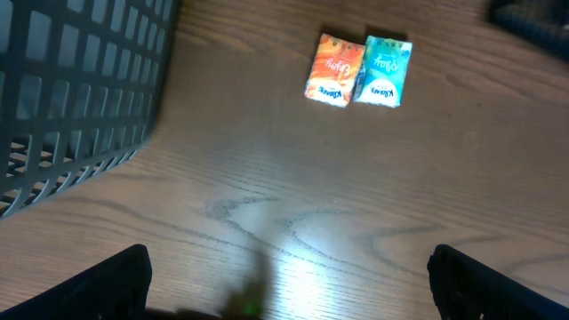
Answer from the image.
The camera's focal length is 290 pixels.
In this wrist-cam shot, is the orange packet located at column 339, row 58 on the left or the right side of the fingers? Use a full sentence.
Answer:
Relative to the end effector, the orange packet located at column 339, row 58 falls on the right.
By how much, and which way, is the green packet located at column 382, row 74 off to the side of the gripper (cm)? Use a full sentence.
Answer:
With respect to the gripper tips, the lateral displacement of the green packet located at column 382, row 74 is 10.9 cm right.
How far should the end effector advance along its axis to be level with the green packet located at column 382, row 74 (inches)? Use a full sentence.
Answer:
For the fingertips to be even with the green packet located at column 382, row 74, the arm must advance 10.5 in.
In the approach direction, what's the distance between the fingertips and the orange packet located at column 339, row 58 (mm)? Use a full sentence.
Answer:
Moving straight along its axis, the tool tip reaches the level of the orange packet located at column 339, row 58 after 281 mm.
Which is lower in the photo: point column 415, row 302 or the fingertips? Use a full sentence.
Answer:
Point column 415, row 302 is lower in the photo.
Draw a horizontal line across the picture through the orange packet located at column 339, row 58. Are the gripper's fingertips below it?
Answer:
Yes.
